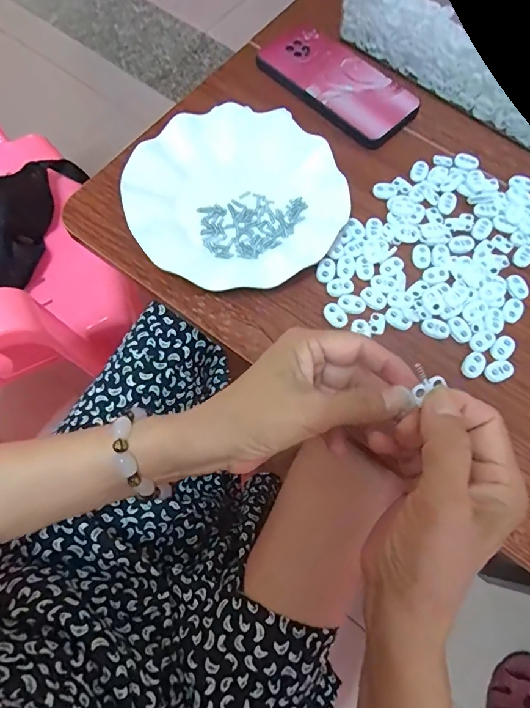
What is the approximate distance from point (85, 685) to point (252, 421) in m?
0.243

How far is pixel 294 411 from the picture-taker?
0.242 m

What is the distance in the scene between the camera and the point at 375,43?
0.465 metres

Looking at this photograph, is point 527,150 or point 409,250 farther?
point 527,150

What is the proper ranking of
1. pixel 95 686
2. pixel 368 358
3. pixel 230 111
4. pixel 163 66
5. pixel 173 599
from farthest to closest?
pixel 163 66 → pixel 230 111 → pixel 173 599 → pixel 95 686 → pixel 368 358

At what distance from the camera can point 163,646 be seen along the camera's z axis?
36.2 cm

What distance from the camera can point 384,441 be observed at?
261mm

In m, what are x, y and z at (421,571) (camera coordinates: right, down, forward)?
(0.073, 0.102, 0.210)

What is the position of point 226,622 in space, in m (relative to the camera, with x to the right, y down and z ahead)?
(-0.030, 0.208, 0.346)

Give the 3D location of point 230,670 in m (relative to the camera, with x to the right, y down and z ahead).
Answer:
(-0.026, 0.235, 0.332)

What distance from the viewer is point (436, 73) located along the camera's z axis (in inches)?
17.52

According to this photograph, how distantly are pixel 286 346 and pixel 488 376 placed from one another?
186 mm

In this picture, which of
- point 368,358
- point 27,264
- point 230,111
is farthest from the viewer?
point 27,264

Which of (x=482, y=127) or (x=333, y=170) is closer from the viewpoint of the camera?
(x=333, y=170)

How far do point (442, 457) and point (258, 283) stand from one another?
7.93 inches

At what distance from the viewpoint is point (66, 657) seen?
32.4 centimetres

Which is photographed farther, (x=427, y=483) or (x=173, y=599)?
(x=173, y=599)

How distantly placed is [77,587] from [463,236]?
456 mm

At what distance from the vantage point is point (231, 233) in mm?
392

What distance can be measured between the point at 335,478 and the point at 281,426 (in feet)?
0.366

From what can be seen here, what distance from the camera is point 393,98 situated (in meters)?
0.446

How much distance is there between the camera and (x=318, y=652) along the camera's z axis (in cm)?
34.4

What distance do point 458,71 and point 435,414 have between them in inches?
14.81
